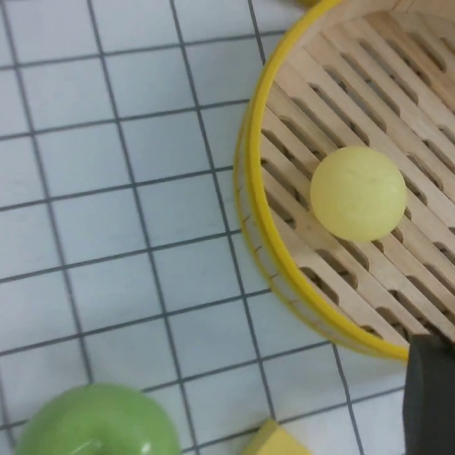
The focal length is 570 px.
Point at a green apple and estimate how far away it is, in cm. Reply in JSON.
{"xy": [102, 419], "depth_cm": 26.4}
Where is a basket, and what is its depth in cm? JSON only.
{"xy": [447, 83], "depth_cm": 36.3}
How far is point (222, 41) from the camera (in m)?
0.360
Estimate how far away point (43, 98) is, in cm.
33.4
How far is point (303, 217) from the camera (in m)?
0.321
